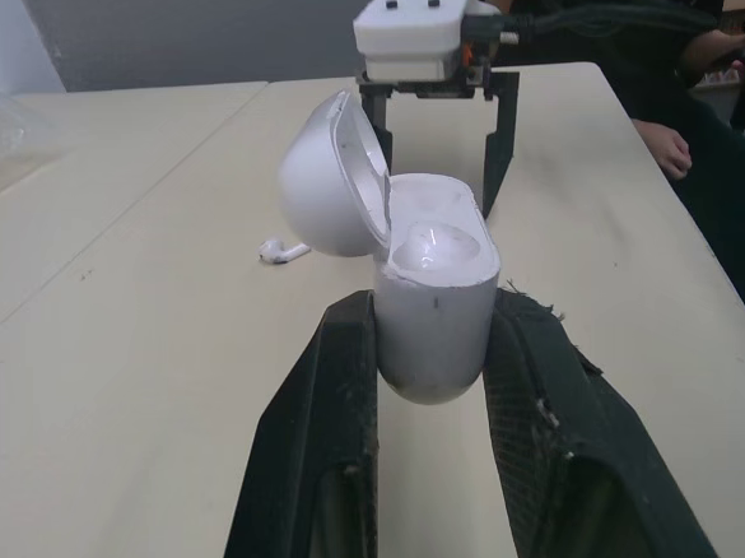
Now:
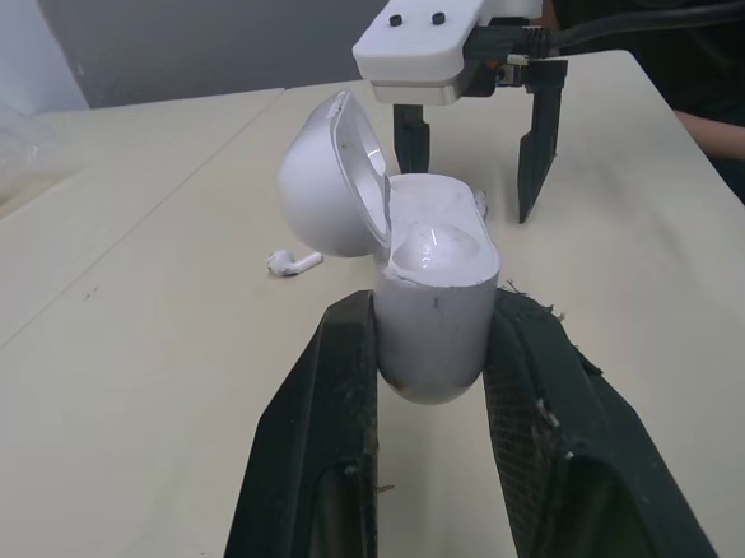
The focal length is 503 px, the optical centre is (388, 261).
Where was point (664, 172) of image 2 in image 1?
[614, 174]
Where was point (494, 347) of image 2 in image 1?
on the gripper
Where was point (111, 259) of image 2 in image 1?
[101, 241]
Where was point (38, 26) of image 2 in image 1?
[14, 6]
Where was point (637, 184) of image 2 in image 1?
[589, 184]
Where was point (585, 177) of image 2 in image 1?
[544, 177]
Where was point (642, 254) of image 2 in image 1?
[589, 246]
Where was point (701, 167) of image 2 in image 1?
[646, 171]
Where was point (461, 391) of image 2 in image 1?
on the gripper
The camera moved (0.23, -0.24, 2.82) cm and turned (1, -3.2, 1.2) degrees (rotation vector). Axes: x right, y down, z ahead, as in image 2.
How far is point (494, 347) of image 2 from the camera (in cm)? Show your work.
In image 1: it moves with the camera, so can't triangulate
Depth by eye ≈ 8.2 cm
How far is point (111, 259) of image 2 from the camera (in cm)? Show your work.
In image 1: (101, 241)
Lens distortion: small
With the camera's turn undone = (101, 241) rotated by (-1, 3.2, -1.2) degrees = (137, 256)
Parallax in x = 137 - 111 = 26 px
Pixels from centre = 137 - 388 = -251 px
Depth = (focal length * move right - pixels from centre * move ahead) / parallax = (503 * 0.23 - (-251) * 2.82) / 26 = (115.69 - (-707.82)) / 26 = 823.51 / 26 = 31.7 cm
